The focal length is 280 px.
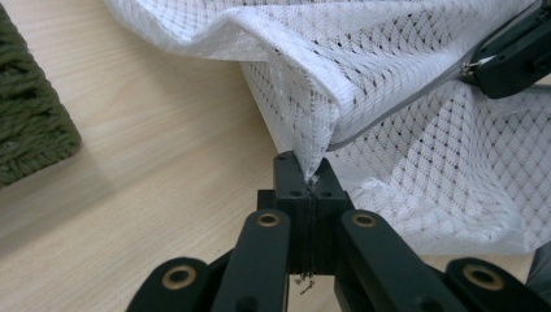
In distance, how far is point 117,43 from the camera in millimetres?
228

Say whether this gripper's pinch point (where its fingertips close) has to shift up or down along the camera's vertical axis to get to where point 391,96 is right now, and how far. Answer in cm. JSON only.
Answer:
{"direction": "up", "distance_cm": 3.2}

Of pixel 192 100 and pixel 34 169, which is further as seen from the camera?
pixel 192 100

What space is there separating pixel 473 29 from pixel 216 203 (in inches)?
6.32

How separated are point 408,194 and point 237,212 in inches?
3.95

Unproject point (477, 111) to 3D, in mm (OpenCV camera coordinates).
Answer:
(119, -27, 165)

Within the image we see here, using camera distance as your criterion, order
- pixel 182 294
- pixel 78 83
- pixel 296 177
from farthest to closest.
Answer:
1. pixel 78 83
2. pixel 296 177
3. pixel 182 294

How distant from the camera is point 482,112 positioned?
0.544 feet

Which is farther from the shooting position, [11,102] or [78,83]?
[78,83]

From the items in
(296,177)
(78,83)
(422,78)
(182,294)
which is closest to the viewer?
(182,294)

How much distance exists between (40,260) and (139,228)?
41mm

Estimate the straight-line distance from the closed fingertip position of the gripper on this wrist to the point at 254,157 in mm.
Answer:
75

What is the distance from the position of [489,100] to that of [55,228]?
0.242 metres

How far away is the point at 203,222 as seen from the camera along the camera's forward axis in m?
0.150

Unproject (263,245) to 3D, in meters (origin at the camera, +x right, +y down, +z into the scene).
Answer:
(-0.003, 0.019, 0.061)

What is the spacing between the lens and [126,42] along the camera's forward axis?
232mm

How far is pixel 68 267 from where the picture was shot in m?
0.124

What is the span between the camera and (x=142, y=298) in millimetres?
49

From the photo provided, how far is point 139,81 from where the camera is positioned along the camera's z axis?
207mm

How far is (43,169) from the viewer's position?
5.86 inches

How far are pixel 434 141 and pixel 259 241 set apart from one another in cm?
14.1

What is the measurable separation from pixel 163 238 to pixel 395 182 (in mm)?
133

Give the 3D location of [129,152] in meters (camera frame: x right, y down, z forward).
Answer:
(-0.087, -0.002, 0.167)

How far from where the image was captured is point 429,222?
0.511 ft

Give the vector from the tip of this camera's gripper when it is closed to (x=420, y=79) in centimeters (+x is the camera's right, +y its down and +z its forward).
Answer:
(5.6, -4.2, 1.3)

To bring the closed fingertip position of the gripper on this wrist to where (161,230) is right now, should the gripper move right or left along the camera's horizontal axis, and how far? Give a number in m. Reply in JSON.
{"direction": "left", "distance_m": 0.067}

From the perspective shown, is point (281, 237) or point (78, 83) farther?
point (78, 83)
